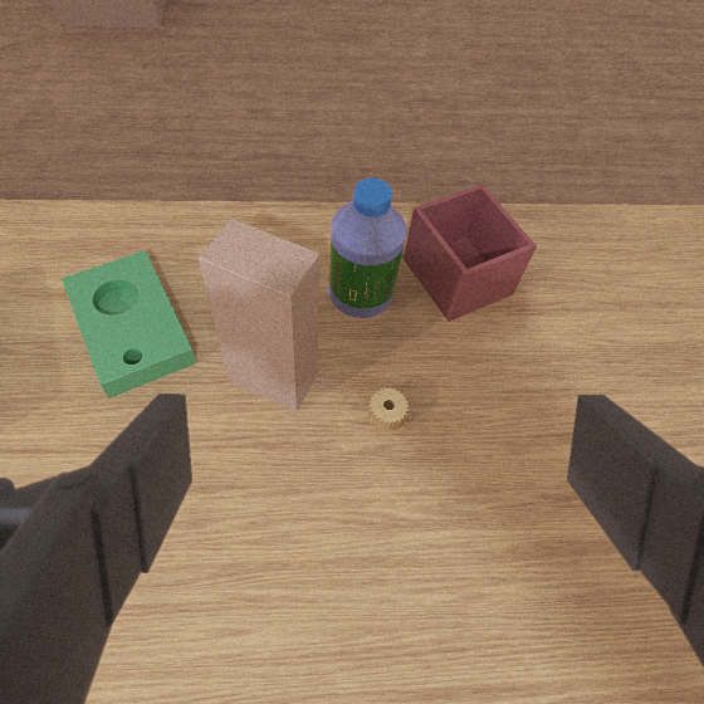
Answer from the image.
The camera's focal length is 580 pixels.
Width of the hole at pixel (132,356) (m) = 0.016
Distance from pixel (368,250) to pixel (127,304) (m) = 0.229
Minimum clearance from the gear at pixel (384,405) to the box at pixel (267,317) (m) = 0.054
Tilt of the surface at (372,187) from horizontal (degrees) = 0
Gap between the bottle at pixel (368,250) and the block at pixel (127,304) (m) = 0.139
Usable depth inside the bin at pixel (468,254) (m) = 0.067
